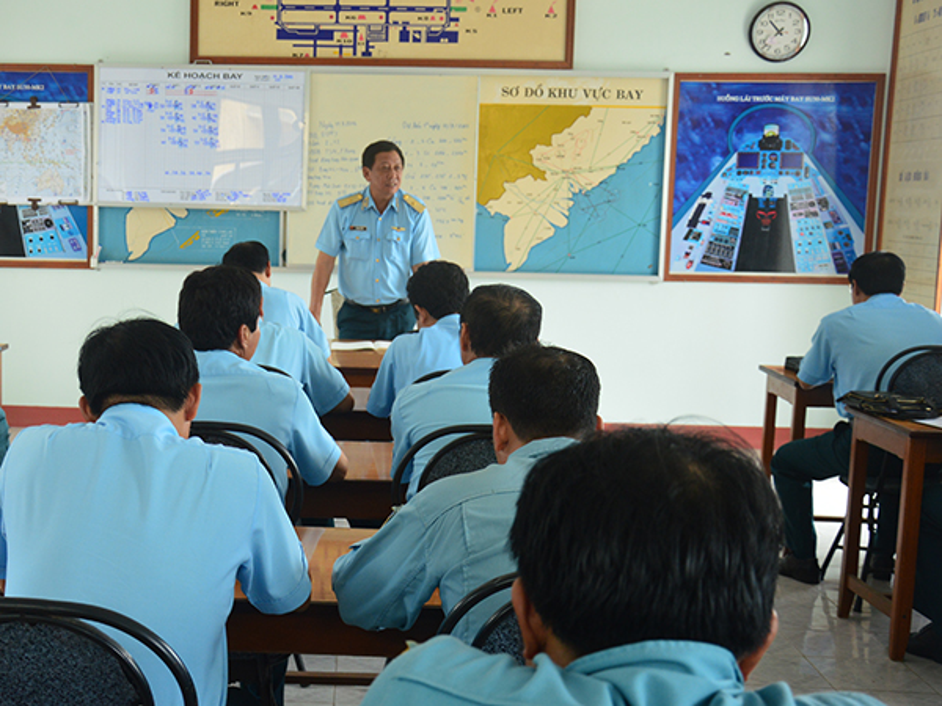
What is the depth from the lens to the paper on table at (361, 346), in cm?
421.9
